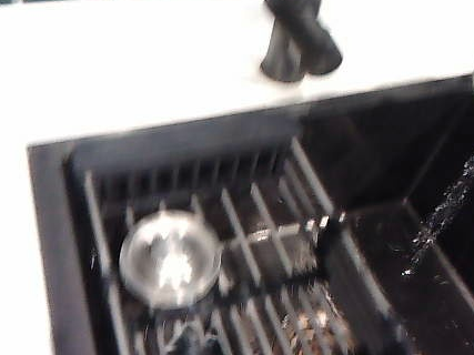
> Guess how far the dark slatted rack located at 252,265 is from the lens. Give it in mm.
About 456 mm.
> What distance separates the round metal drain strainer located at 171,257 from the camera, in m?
About 0.436 m.
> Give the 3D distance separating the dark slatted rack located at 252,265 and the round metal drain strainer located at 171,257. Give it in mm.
About 74 mm.
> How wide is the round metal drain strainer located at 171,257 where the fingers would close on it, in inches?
About 3.4 in.
